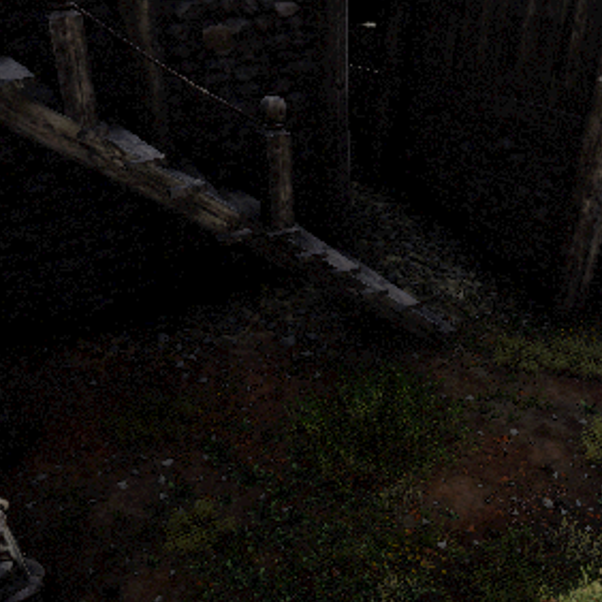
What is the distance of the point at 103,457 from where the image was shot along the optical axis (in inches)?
286

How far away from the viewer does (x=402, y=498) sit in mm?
6654

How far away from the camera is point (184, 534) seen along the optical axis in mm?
5999

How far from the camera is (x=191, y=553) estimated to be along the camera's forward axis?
19.6 feet

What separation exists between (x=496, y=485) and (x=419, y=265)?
4.84 metres

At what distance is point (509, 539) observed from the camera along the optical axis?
579cm

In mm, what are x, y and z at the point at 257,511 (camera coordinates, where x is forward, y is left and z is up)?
(6429, 425, -2082)

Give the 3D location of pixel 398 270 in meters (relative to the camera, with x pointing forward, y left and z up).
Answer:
(10.88, -1.53, 0.40)

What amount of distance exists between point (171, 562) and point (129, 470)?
145cm

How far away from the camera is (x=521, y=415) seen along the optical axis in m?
7.98

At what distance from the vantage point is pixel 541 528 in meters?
6.24

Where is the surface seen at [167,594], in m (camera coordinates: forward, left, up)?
(5.57, 1.14, -2.54)

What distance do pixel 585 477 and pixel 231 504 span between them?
359 cm

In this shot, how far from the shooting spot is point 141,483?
22.6 ft

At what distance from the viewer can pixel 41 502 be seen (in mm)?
6622
